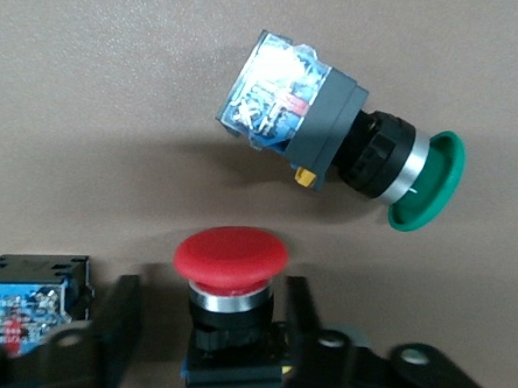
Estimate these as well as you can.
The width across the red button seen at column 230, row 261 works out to four centimetres.
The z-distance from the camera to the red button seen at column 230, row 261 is fifteen centimetres.
